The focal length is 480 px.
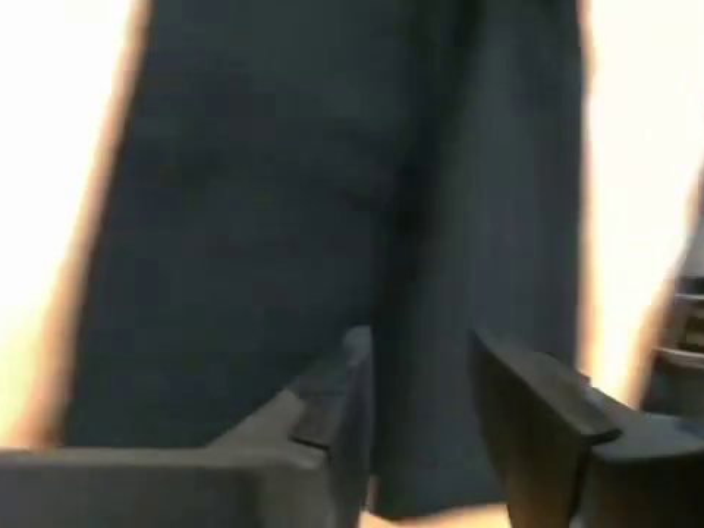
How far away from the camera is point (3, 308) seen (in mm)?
118

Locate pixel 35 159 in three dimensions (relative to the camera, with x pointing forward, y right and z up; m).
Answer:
(0.122, -0.079, 0.026)

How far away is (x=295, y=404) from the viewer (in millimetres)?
68

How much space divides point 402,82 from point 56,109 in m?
0.119

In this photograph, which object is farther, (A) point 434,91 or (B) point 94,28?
(A) point 434,91

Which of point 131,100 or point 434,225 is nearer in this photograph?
point 131,100

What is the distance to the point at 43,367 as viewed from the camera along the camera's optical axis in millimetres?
122

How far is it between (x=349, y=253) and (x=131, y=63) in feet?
0.294

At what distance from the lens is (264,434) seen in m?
0.060

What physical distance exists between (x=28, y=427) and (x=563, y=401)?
0.125 m

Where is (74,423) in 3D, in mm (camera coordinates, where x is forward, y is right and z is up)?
(125, -72, -41)

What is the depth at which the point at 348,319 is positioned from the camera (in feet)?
0.570

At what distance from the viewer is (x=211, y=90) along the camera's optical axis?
14.6 centimetres

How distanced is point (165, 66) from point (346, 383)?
11.2 cm

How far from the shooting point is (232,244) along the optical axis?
15.1 cm

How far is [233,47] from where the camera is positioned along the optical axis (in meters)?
0.149

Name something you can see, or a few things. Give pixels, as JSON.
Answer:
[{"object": "cloth", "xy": [342, 220]}]

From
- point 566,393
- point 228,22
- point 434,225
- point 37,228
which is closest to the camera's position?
point 566,393
